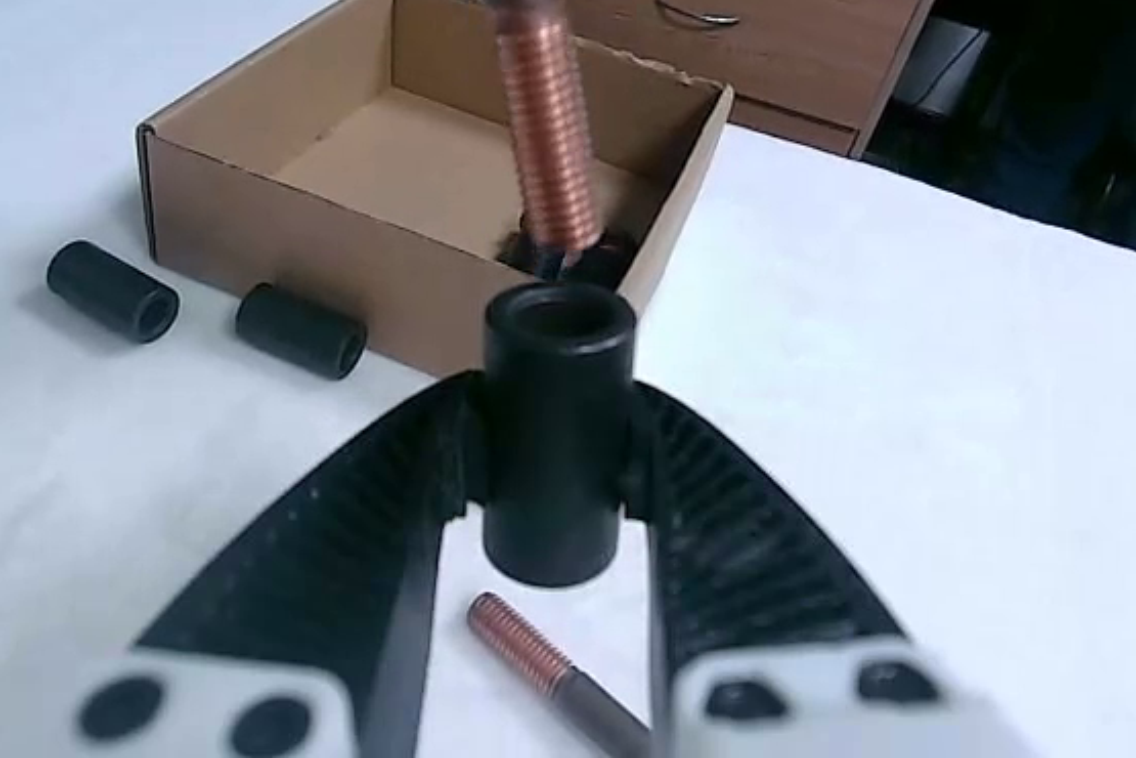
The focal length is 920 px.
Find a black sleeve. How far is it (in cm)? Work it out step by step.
Position in the image: (557, 429)
Endpoints: (559, 281), (559, 586)
Size in pixels = 586 − 281 = 305 px
Real size ≈ 4.5 cm
Depth = focal length × real size ÷ size in pixels = 920 × 4.5 ÷ 305 = 13.6 cm
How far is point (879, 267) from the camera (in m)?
0.389
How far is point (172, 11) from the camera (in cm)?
44.1
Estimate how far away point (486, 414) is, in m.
0.130
